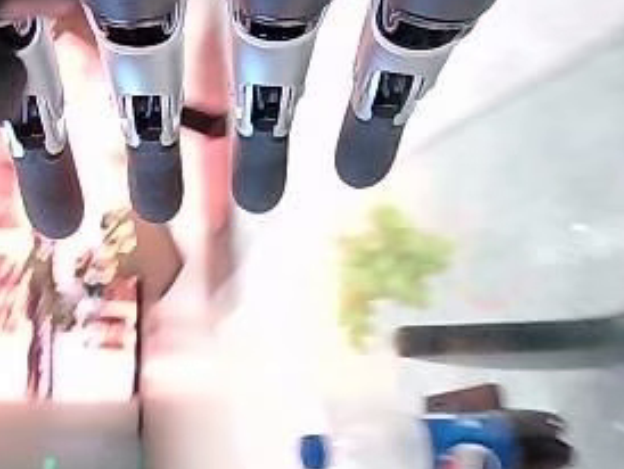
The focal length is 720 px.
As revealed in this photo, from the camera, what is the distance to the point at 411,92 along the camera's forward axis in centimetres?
15.8

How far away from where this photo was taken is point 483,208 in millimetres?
793

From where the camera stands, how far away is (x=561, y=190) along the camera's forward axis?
0.698m

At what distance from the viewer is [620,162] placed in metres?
0.645

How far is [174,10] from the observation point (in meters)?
0.126

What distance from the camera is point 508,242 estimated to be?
750 millimetres

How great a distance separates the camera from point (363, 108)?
0.153 meters

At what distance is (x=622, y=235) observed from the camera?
0.629 metres
